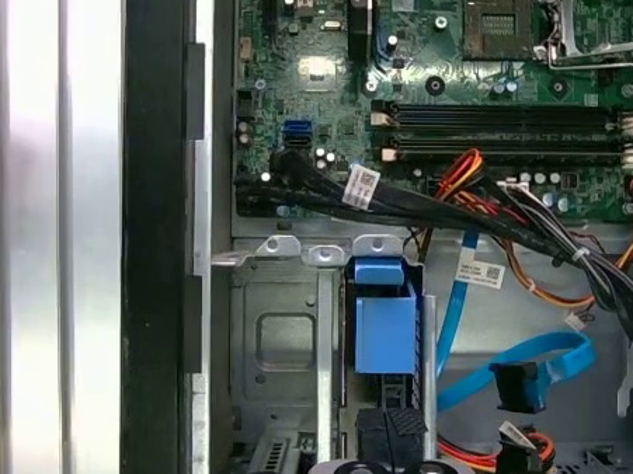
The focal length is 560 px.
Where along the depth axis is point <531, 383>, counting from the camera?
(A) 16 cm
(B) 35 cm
A
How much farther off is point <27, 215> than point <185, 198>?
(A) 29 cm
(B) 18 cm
B
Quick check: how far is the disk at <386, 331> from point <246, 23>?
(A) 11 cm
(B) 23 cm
B
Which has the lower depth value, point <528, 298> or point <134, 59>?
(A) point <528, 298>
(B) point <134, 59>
B
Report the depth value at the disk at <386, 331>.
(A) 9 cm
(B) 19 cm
B
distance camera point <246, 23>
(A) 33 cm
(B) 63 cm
A
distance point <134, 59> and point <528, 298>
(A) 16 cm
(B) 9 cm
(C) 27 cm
C
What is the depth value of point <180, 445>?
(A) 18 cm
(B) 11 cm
A
